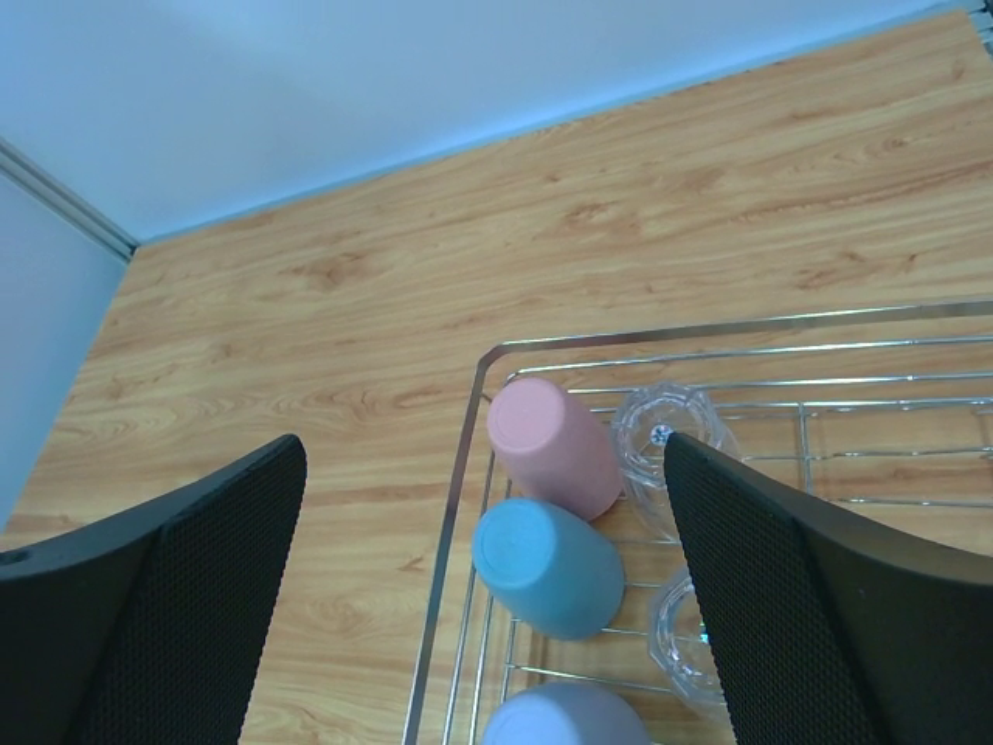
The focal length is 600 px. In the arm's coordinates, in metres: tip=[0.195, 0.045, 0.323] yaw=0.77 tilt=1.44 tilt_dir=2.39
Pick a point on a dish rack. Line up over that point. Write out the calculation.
Dish rack: pixel (860, 407)
Going straight down, the gripper lands at: (672, 636)
Error right in the picture ~ 0.153 m
Error up in the picture ~ 0.139 m
Picture right, in the arm's axes = (cos(yaw), sin(yaw)) = (cos(0.77), sin(0.77)) = (0.718, 0.696)
Picture up, in the arm's axes = (-sin(yaw), cos(yaw)) = (-0.696, 0.718)
Move = error right * picture right + error up * picture up = 0.153 * (0.718, 0.696) + 0.139 * (-0.696, 0.718) = (0.013, 0.206) m
Target = tip + move = (0.195, 0.045) + (0.013, 0.206) = (0.208, 0.251) m
Distance to move = sqrt(0.013**2 + 0.206**2) = 0.206 m
Lined up already (within 0.02 m)? 0.206 >= 0.02, so no
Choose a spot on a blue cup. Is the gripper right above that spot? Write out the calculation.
Blue cup: pixel (543, 562)
Going straight down, the gripper lands at: (672, 636)
Error right in the picture ~ -0.044 m
Error up in the picture ~ 0.021 m
Picture right, in the arm's axes = (cos(yaw), sin(yaw)) = (cos(0.77), sin(0.77)) = (0.718, 0.696)
Picture up, in the arm's axes = (-sin(yaw), cos(yaw)) = (-0.696, 0.718)
Move = error right * picture right + error up * picture up = -0.044 * (0.718, 0.696) + 0.021 * (-0.696, 0.718) = (-0.046, -0.016) m
Target = tip + move = (0.195, 0.045) + (-0.046, -0.016) = (0.149, 0.029) m
Distance to move = sqrt((-0.046)**2 + (-0.016)**2) = 0.049 m
Lined up (within 0.02 m)? 0.049 >= 0.02, so no
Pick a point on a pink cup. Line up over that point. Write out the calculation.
Pink cup: pixel (550, 443)
Going straight down, the gripper lands at: (672, 636)
Error right in the picture ~ -0.037 m
Error up in the picture ~ 0.089 m
Picture right, in the arm's axes = (cos(yaw), sin(yaw)) = (cos(0.77), sin(0.77)) = (0.718, 0.696)
Picture up, in the arm's axes = (-sin(yaw), cos(yaw)) = (-0.696, 0.718)
Move = error right * picture right + error up * picture up = -0.037 * (0.718, 0.696) + 0.089 * (-0.696, 0.718) = (-0.089, 0.038) m
Target = tip + move = (0.195, 0.045) + (-0.089, 0.038) = (0.106, 0.083) m
Distance to move = sqrt((-0.089)**2 + 0.038**2) = 0.097 m
Lined up already (within 0.02 m)? 0.097 >= 0.02, so no
